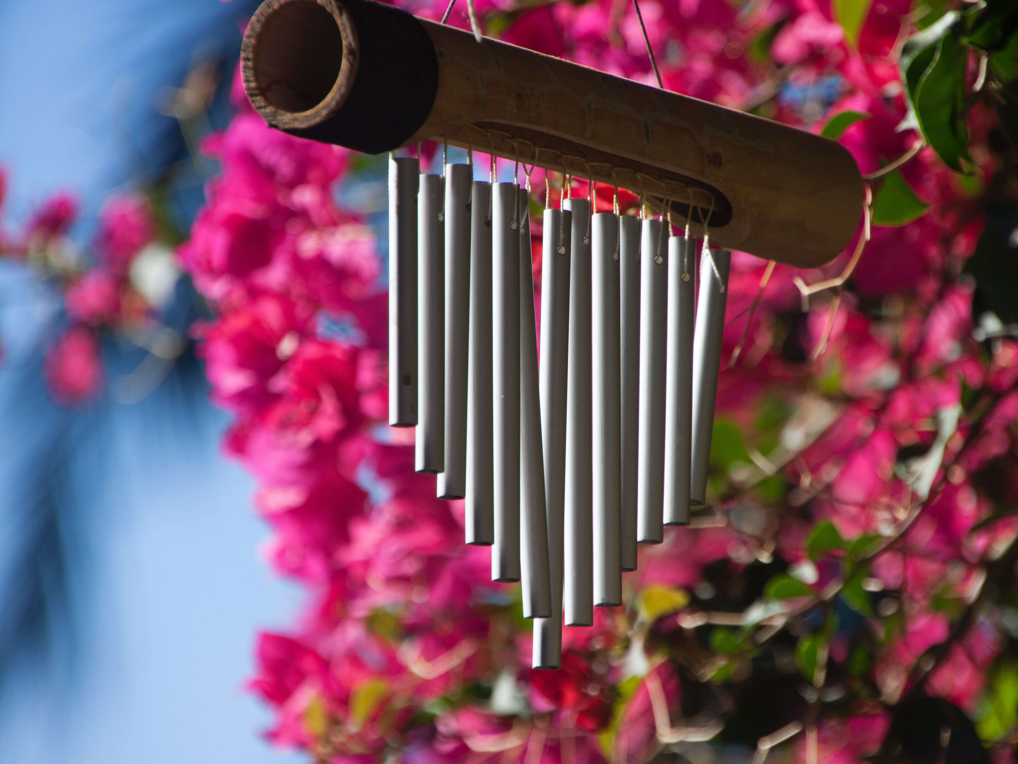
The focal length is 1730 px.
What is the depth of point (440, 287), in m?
0.699
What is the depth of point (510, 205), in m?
0.707
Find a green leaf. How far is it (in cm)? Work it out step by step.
Location: (944, 103)
Opposite edges: (943, 37), (948, 166)
Size in pixels = √((948 - 943)² + (166 - 37)²) = 129 px
Actual size ≈ 6.0 cm
Distance from the camera = focal length · actual size / size in pixels = 1730 · 6.0 / 129 = 80.5 cm
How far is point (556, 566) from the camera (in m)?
0.720
